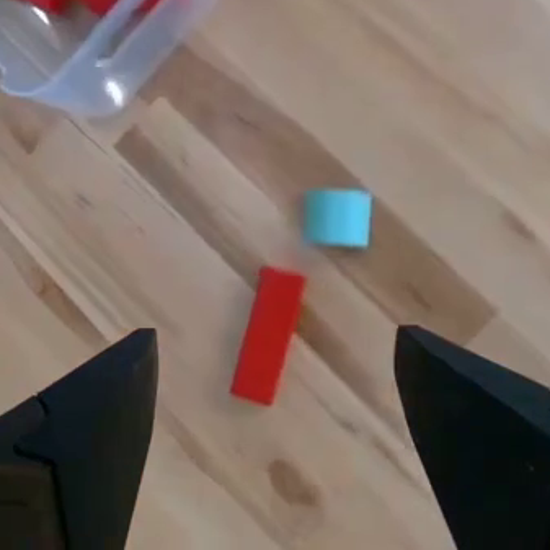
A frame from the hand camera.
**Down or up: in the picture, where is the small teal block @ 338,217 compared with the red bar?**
Up

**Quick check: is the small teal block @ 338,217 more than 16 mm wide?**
Yes

